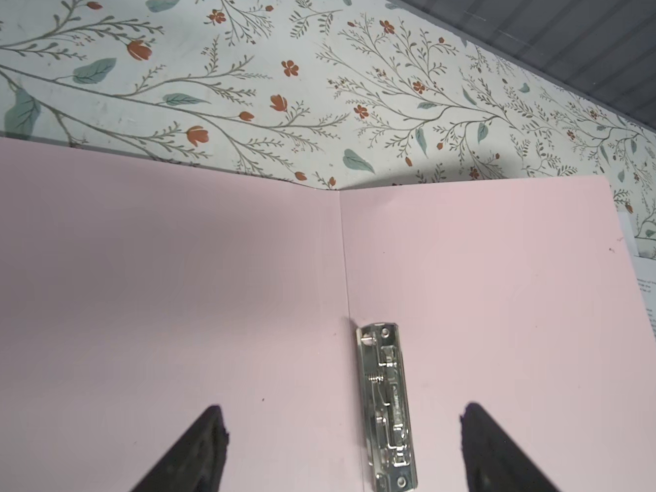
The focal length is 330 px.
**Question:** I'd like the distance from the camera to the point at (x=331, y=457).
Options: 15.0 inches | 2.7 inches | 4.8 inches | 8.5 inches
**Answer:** 8.5 inches

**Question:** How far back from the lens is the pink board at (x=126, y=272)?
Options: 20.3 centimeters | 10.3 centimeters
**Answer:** 20.3 centimeters

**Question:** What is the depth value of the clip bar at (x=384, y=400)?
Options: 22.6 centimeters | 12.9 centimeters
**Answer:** 22.6 centimeters

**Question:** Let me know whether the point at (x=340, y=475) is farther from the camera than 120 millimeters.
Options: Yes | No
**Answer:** Yes

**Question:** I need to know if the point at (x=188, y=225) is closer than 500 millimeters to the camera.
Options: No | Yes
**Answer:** Yes

